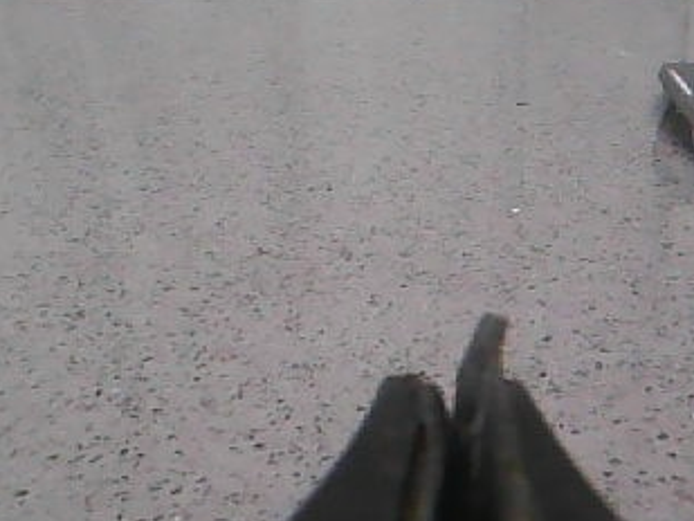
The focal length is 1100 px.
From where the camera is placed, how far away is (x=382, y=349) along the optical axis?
0.318 meters

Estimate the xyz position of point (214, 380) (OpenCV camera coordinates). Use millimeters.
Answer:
(-36, 33, 308)

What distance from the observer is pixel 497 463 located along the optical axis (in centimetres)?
10.1

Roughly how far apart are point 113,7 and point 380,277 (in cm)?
44.8

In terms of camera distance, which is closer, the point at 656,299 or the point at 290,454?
the point at 290,454

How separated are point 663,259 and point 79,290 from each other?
190 mm

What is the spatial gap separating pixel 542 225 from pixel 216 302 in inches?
4.76

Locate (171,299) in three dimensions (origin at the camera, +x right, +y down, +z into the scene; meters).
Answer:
(-0.054, 0.012, 0.354)

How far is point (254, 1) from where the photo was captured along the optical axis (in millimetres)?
753

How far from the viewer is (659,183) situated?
1.394 feet

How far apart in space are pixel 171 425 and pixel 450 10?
0.488 m

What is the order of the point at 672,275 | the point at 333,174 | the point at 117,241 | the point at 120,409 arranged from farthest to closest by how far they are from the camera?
the point at 333,174 > the point at 117,241 > the point at 672,275 > the point at 120,409

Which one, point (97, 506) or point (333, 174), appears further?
point (333, 174)

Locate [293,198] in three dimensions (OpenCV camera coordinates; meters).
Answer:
(-0.020, -0.024, 0.424)

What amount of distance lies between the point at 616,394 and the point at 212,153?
0.239 metres

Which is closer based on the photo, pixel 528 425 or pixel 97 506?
pixel 528 425

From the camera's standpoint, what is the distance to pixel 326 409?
0.959ft

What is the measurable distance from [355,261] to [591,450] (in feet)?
0.417

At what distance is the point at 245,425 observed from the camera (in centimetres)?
28.8

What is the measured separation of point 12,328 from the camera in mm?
342

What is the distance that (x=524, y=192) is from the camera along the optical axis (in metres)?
0.421

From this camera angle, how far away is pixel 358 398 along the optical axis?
29.6 cm

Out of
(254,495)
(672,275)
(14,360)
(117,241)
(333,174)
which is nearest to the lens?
(254,495)
